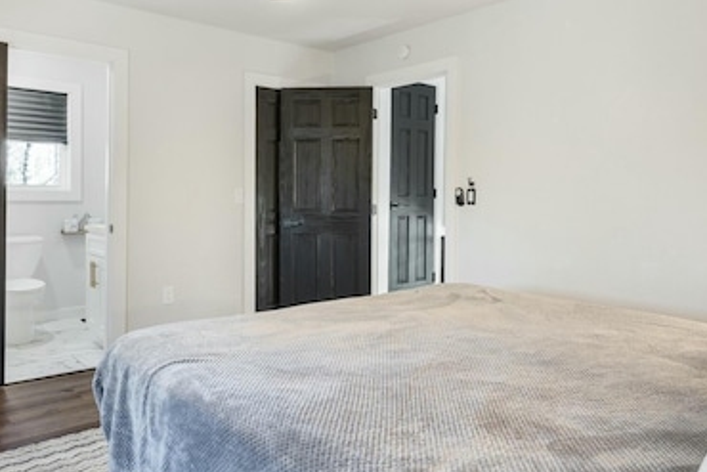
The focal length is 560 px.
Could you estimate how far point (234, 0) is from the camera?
146 inches

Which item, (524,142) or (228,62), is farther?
(228,62)

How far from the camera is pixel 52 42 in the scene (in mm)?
3591

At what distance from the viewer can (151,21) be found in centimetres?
403

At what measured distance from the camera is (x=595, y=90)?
10.6ft

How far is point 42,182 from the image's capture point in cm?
534

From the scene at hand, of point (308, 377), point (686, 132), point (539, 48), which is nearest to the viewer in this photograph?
point (308, 377)

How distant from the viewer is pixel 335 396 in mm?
1408

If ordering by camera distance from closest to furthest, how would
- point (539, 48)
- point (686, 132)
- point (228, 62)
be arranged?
point (686, 132)
point (539, 48)
point (228, 62)

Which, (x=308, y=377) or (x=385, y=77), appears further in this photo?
(x=385, y=77)

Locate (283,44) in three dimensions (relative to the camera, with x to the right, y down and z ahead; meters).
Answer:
(-0.61, -1.68, 4.77)

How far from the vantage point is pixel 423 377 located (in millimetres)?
1574

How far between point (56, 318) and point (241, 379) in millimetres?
4605

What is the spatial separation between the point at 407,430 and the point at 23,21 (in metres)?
3.63

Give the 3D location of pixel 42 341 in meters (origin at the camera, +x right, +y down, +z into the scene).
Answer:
(-2.53, 0.84, 4.61)

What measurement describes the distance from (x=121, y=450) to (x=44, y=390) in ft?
6.46

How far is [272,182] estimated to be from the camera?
4721mm

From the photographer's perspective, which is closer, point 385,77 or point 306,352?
point 306,352

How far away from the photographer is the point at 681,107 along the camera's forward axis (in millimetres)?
2889

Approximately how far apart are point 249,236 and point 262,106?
1101mm

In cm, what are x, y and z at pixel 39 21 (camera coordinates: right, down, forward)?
(-205, -140, 352)

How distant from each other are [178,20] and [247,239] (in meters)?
1.82

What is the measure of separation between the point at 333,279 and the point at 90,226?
2.05 metres
